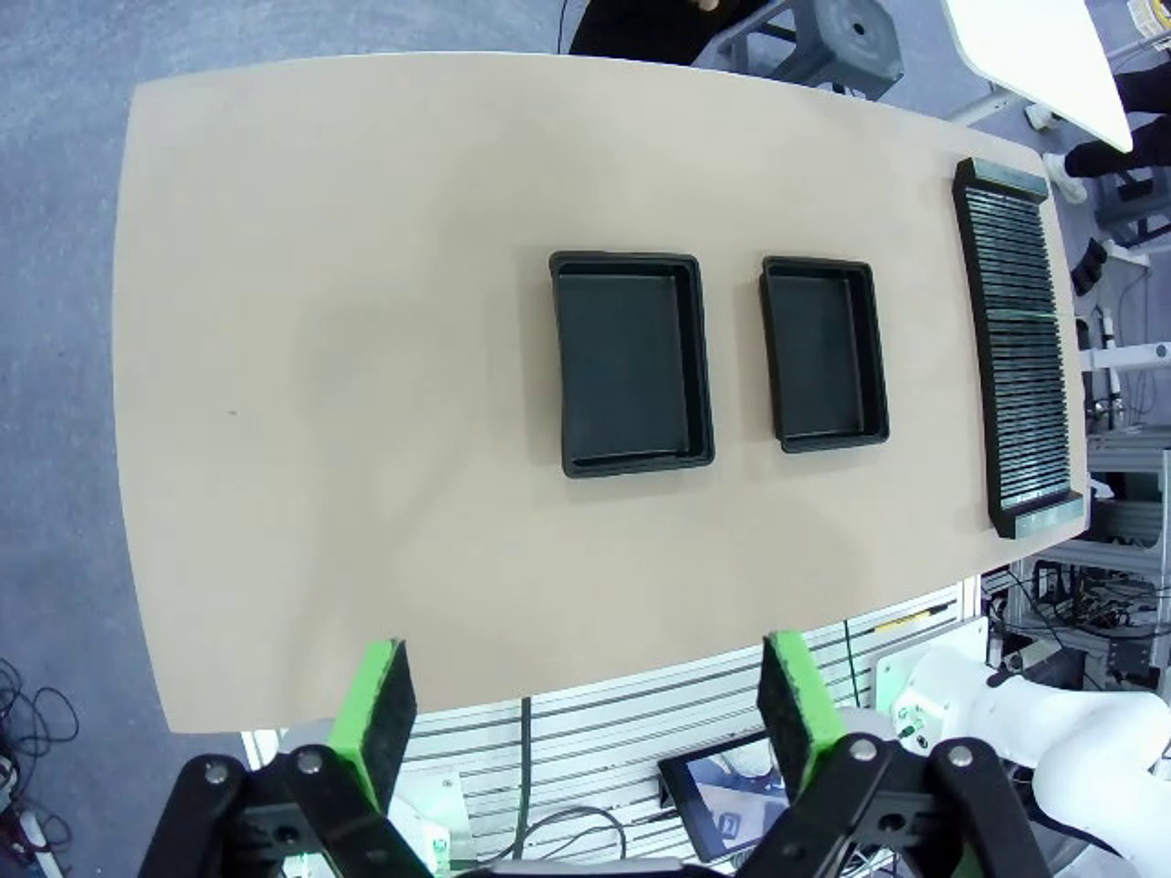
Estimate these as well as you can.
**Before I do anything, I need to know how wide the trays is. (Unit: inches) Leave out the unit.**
5.2

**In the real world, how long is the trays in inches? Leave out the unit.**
7.5

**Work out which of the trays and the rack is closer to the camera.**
trays

